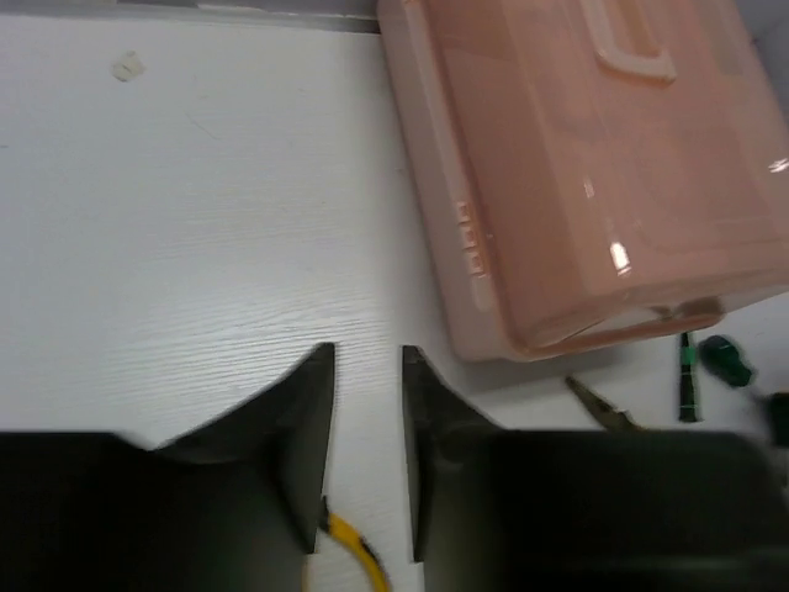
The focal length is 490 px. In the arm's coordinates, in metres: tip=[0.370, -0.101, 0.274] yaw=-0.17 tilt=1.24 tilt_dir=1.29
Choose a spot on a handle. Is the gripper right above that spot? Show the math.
Handle: at (650, 67)
Spot straight below the gripper: (278, 424)
Gap right in the image ≈ 0.192 m
Gap up in the image ≈ 0.206 m
Image right, in the arm's axes = (cos(yaw), sin(yaw)) = (cos(-0.17), sin(-0.17)) = (0.986, -0.169)
Image up, in the arm's axes = (-sin(yaw), cos(yaw)) = (0.169, 0.986)
Move = gap right · image right + gap up · image up = 0.192 · (0.986, -0.169) + 0.206 · (0.169, 0.986) = (0.224, 0.171) m
New position = tip + move = (0.370, -0.101) + (0.224, 0.171) = (0.594, 0.070) m
Length of the move = √(0.224² + 0.171²) = 0.282 m
Lined up (within 0.02 m)? 0.282 ≥ 0.02, so no
